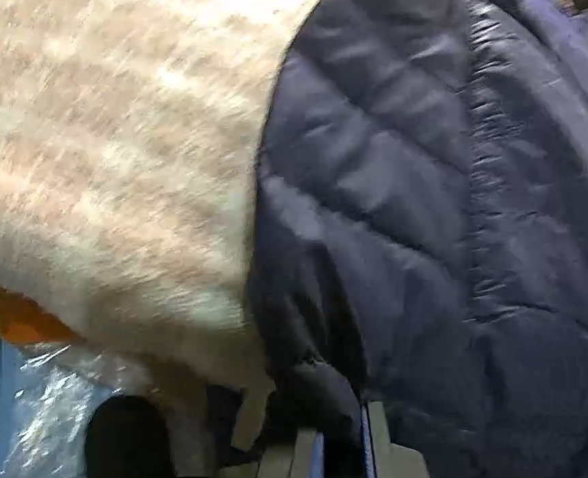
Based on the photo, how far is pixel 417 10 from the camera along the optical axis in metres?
0.225

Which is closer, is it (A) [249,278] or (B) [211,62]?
(A) [249,278]

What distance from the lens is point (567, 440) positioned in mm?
162

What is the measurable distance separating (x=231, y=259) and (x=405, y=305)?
6.6 cm

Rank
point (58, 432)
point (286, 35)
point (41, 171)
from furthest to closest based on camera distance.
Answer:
point (58, 432) > point (286, 35) > point (41, 171)

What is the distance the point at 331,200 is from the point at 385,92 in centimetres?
7.4

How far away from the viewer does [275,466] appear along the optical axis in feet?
0.278

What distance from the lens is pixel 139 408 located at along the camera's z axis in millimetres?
363

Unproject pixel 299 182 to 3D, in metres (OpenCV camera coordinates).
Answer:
(0.002, -0.021, 0.157)

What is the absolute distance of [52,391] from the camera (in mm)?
338

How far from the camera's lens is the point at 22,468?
0.977ft

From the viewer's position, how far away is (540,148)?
0.226 m

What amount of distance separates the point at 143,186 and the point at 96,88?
0.159 feet

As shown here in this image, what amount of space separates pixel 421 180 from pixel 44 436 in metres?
0.388

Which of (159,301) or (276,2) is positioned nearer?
(159,301)

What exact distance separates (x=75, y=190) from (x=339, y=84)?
0.122 meters

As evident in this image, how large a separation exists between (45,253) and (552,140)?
0.911 ft

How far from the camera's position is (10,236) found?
0.120 metres

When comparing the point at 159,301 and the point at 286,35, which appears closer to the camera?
the point at 159,301

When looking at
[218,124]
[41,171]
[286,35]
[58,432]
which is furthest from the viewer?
[58,432]

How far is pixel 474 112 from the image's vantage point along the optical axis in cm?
22.0

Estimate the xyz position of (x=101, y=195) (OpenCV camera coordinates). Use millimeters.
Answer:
(-67, -17, 135)

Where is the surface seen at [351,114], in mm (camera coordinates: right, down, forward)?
(24, -56, 181)
